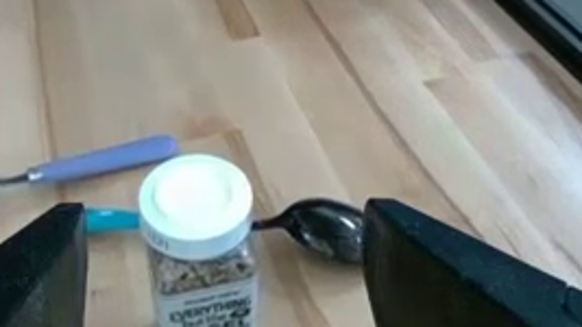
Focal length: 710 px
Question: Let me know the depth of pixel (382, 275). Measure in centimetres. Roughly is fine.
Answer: About 12 centimetres.

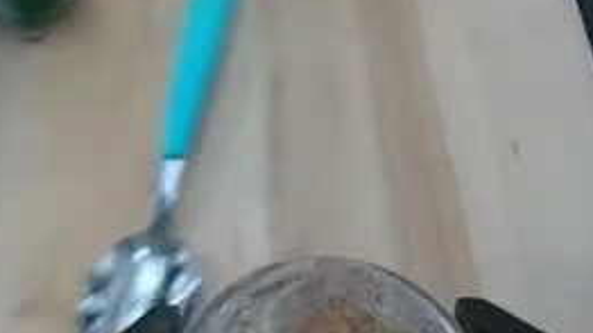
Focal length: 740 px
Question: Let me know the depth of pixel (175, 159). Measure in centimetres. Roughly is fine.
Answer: About 27 centimetres.

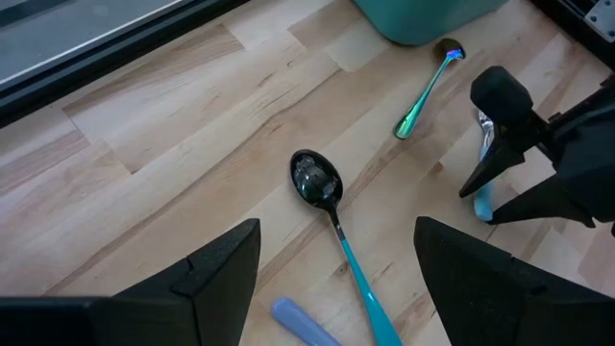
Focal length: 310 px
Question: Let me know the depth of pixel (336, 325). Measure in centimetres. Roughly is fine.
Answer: About 25 centimetres.

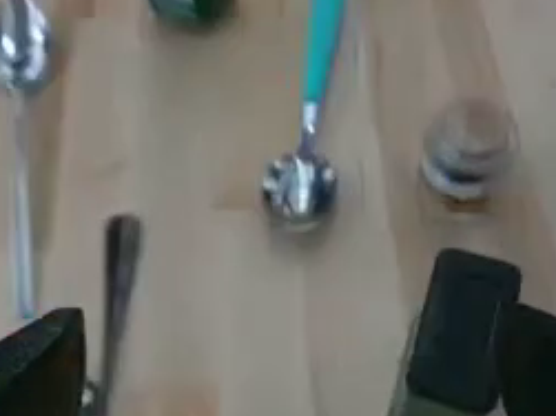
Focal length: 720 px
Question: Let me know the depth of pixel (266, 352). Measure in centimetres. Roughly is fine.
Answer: About 34 centimetres.

